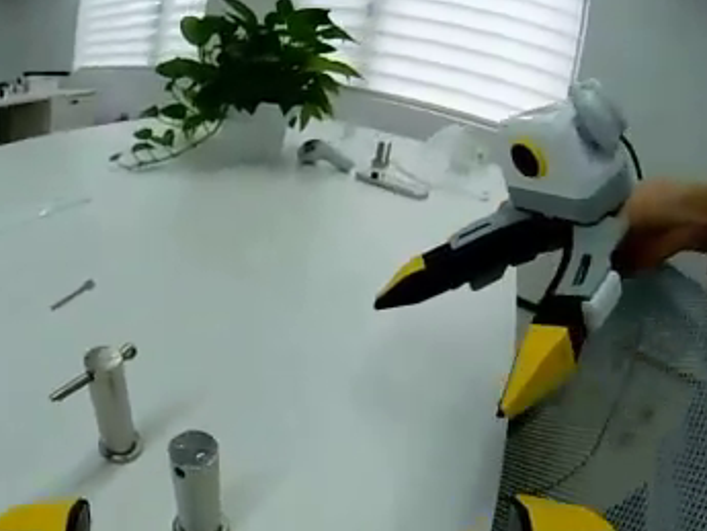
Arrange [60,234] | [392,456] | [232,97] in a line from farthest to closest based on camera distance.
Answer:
[232,97], [60,234], [392,456]

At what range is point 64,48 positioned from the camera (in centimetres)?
328.9

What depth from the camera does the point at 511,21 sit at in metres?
2.04

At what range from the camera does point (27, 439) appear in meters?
0.18

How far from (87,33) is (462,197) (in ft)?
13.28

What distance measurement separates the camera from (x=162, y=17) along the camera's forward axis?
2.83m

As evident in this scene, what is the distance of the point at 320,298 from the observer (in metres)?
0.41

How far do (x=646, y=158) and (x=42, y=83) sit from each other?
4.46 meters

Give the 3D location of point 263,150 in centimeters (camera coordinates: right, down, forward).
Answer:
(-18.1, -24.1, 87.0)

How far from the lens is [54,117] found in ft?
8.22

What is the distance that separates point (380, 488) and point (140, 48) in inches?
150.17

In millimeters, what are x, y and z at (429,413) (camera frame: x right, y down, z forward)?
(55, 101, 290)

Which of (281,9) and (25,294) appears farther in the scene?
(281,9)

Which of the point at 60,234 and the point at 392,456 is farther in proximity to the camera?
the point at 60,234

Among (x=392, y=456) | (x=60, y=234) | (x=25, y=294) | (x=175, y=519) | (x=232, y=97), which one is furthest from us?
(x=232, y=97)

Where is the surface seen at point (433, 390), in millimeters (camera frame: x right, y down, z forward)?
(62, 92, 314)

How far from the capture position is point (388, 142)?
1.10 metres

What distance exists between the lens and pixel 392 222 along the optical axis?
674 mm

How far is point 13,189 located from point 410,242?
2.066ft

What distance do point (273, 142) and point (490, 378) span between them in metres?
0.70

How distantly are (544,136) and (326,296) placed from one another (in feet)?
0.83

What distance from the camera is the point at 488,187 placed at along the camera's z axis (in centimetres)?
121.4
